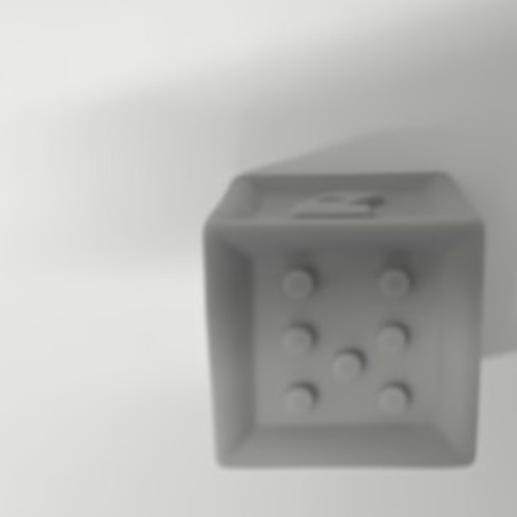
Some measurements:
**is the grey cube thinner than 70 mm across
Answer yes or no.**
yes

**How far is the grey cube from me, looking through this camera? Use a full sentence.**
The z-distance from the camera to the grey cube is 173 mm.

